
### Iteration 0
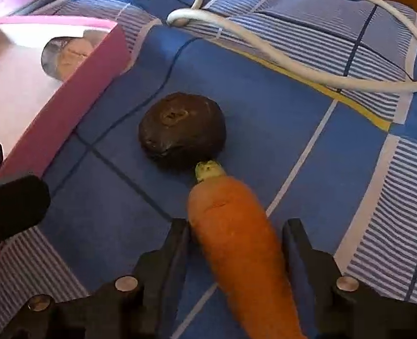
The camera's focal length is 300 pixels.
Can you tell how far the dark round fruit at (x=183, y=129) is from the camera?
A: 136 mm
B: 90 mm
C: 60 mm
A
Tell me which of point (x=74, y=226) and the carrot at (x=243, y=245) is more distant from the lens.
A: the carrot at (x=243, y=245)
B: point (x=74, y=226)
B
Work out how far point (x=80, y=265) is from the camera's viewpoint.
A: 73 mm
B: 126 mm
B

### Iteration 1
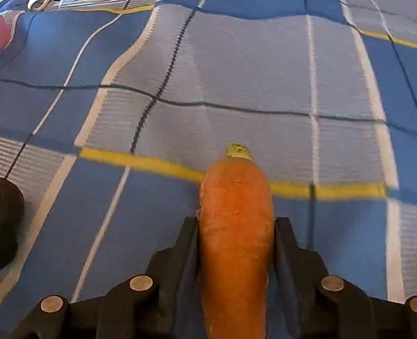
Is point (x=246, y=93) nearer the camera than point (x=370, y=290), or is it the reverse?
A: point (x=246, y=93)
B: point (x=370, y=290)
B
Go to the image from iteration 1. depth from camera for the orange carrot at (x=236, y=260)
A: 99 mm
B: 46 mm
A

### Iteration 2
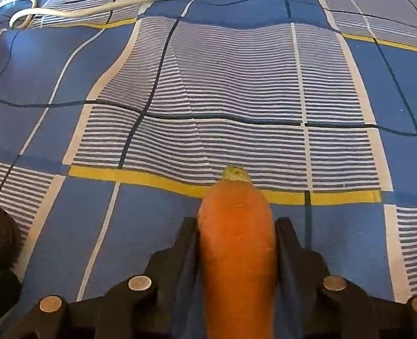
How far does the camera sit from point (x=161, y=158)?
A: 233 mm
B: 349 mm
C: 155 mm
C
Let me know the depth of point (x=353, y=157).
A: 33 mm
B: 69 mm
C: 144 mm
C
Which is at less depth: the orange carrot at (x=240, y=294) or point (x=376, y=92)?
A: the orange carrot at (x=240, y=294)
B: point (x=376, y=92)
A
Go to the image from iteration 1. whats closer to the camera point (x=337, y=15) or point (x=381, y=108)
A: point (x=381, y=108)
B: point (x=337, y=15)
A
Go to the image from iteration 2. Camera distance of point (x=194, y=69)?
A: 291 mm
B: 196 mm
B
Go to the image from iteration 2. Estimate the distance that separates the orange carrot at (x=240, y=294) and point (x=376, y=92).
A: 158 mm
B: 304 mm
A
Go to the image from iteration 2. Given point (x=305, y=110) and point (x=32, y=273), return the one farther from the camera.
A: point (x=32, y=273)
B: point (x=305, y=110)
B
